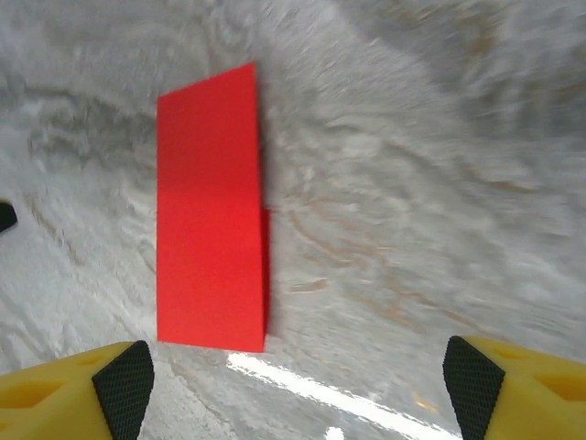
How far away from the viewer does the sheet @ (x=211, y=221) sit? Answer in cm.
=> 24.9cm
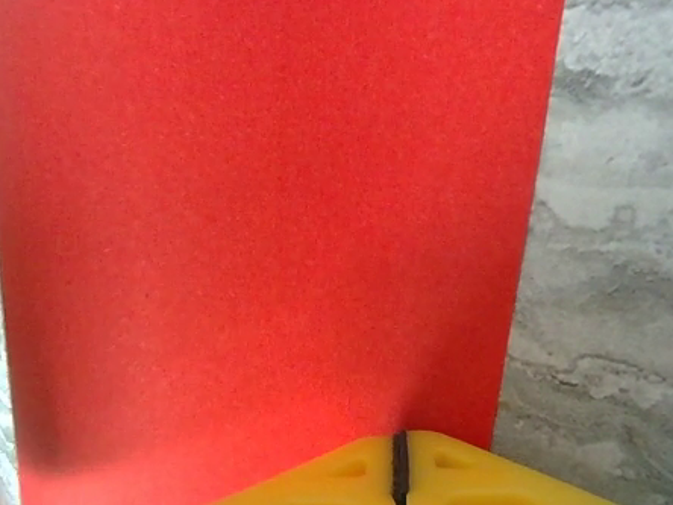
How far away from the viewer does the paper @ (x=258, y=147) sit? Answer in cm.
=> 10.1cm
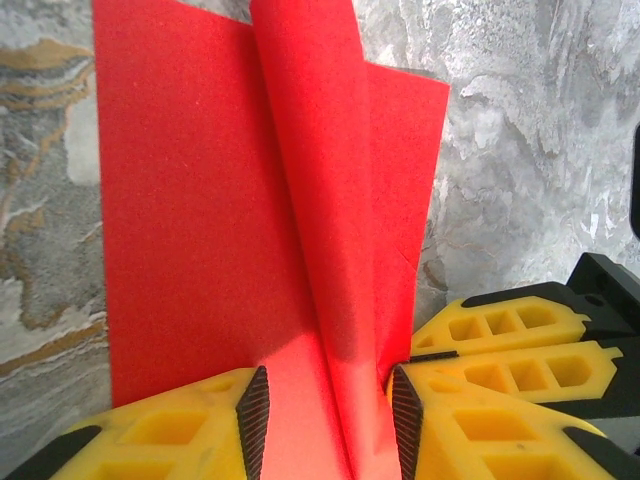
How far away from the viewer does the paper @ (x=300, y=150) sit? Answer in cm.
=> 7.9cm
